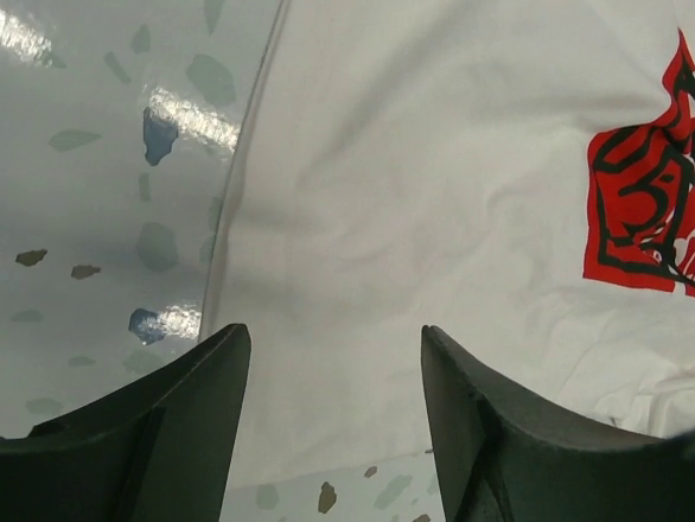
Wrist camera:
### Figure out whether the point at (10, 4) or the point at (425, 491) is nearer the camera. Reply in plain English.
The point at (10, 4) sits closer.

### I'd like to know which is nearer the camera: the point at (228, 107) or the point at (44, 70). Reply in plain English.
The nearer one is the point at (44, 70).

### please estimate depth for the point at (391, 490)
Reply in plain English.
I'd estimate 0.27 m.

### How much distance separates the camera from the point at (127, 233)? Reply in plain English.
Maybe 0.17 m.

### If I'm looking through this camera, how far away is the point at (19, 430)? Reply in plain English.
About 0.17 m from the camera.

